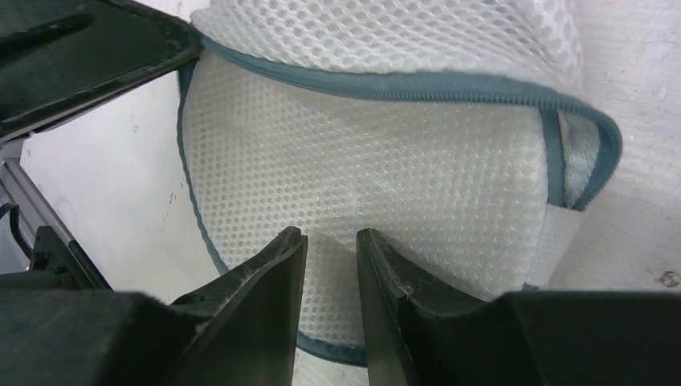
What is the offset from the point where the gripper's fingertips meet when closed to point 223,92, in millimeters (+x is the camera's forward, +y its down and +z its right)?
(7, -63, -48)

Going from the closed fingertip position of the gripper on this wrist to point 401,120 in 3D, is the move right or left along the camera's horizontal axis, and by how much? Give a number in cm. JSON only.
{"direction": "right", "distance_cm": 2.7}

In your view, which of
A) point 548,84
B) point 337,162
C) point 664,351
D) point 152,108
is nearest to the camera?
point 664,351

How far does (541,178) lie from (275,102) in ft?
0.347

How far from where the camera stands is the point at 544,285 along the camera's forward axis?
121 mm

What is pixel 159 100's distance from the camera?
0.892 ft

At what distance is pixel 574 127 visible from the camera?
114 millimetres

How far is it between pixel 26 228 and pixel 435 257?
0.488 m

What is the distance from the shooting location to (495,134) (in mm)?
117

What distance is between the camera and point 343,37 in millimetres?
115

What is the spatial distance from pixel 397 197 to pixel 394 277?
0.049 metres

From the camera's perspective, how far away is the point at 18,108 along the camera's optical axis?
0.111 m

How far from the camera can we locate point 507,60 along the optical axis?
10.3 cm

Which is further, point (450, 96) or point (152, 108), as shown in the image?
point (152, 108)

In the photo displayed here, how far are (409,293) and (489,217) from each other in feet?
0.179

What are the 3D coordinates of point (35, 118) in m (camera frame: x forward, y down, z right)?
(0.112, -0.024, -0.099)

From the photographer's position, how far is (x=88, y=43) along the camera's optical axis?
11.9 cm

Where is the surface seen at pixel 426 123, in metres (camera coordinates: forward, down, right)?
(0.128, -0.025, 0.032)

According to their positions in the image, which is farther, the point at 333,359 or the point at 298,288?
the point at 333,359

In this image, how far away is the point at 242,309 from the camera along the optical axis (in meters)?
0.064

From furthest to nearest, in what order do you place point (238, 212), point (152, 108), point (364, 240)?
point (152, 108)
point (238, 212)
point (364, 240)

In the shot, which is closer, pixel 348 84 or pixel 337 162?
pixel 348 84

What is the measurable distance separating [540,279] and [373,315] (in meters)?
0.061

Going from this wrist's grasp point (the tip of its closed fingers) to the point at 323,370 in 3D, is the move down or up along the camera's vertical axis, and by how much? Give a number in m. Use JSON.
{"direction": "down", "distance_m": 0.070}

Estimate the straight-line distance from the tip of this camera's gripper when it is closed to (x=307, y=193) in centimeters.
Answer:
2.1

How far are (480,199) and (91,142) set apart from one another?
37.0cm

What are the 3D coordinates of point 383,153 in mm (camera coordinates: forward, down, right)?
(137, -15, 18)
